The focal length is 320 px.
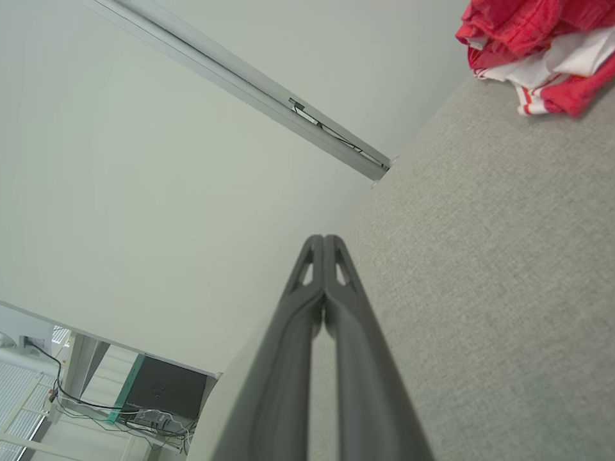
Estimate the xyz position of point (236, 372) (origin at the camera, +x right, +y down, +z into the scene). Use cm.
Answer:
(-13.0, 26.1, 58.8)

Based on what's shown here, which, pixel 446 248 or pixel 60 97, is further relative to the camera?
pixel 60 97

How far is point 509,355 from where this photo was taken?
154 millimetres

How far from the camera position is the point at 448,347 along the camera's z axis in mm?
187

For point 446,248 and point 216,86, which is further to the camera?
point 216,86

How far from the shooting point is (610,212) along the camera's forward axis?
0.458ft

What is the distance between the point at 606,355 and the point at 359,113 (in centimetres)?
59.0

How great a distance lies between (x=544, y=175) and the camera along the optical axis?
18.1cm

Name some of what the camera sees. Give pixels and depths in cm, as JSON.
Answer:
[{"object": "garment", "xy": [534, 38], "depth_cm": 17.0}]

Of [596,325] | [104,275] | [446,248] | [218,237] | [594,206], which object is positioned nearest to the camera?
[596,325]

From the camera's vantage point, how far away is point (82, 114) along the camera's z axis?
660 mm

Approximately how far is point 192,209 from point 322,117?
1.269ft

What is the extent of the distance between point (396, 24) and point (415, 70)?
8.9 cm

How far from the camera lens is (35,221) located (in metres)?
0.83

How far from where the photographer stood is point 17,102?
0.65 m

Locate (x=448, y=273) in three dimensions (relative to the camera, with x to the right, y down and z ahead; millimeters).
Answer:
(99, 30, 214)

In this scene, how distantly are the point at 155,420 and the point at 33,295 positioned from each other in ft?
4.28

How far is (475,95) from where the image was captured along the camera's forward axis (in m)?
0.30
